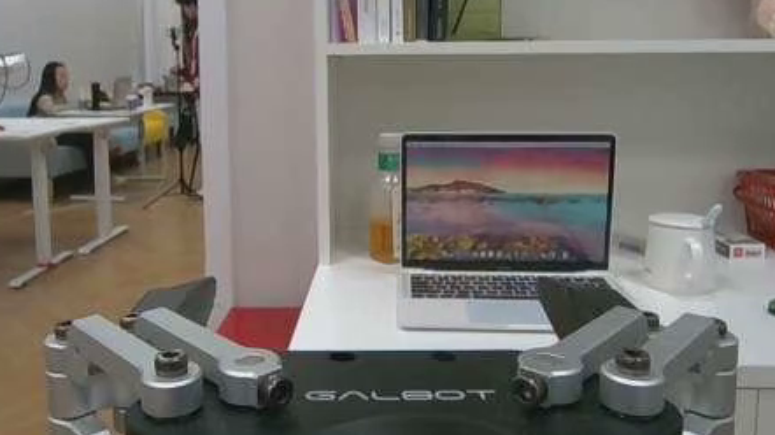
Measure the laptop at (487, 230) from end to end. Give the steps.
Real size ≈ 29.8 cm
Opposite edges: (401, 229), (608, 233)
Size in pixels = sqrt((608 - 401)^2 + (233 - 229)^2) = 207 px
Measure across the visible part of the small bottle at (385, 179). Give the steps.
Real size ≈ 20.3 cm
Opposite edges: (385, 134), (385, 262)
Size in pixels = 262 - 134 = 128 px
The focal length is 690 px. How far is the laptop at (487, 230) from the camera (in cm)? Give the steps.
Distance = focal length * real size / size in pixels = 690 * 29.8 / 207 = 99.3 cm
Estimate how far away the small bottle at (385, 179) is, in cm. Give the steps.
Distance = focal length * real size / size in pixels = 690 * 20.3 / 128 = 109.4 cm
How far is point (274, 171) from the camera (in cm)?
133.8
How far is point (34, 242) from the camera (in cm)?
413.4
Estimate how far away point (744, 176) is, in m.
1.20
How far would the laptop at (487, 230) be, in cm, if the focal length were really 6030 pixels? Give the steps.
Distance = focal length * real size / size in pixels = 6030 * 29.8 / 207 = 868.1 cm
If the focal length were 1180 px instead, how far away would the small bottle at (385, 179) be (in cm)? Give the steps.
Distance = focal length * real size / size in pixels = 1180 * 20.3 / 128 = 187.1 cm
